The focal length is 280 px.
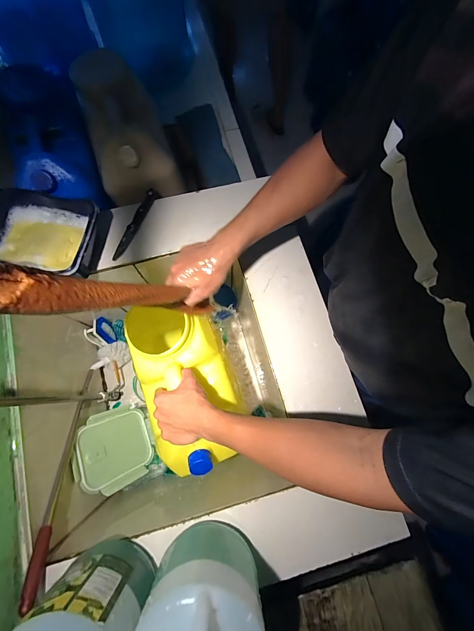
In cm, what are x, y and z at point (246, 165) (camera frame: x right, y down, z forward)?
(2.9, -47.1, 87.3)

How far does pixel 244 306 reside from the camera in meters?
0.798

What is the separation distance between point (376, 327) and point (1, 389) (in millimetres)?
614

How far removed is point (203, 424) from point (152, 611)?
0.644ft

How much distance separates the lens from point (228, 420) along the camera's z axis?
14.85 inches

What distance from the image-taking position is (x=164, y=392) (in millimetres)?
447

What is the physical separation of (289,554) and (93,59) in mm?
1046

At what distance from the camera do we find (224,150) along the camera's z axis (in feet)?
2.879

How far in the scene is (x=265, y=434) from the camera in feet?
1.117

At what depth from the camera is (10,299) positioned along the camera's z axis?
192mm

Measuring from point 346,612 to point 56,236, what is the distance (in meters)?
0.882

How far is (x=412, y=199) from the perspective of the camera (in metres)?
0.222

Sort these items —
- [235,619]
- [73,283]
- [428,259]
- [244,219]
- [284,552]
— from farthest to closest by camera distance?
1. [284,552]
2. [244,219]
3. [235,619]
4. [73,283]
5. [428,259]

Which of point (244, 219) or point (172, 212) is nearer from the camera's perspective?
point (244, 219)

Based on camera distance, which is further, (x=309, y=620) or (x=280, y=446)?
(x=309, y=620)

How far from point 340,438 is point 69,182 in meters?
0.685

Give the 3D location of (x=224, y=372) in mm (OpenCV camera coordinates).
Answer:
(-25, 113, 551)

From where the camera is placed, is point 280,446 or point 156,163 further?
point 156,163

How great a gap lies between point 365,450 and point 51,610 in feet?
1.268

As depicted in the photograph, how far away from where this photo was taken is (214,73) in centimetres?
93.7

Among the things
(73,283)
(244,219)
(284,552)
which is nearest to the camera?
(73,283)

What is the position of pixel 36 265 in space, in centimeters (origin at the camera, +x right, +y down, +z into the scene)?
(-37.6, -9.3, 52.1)

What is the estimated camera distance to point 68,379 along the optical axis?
0.768 m
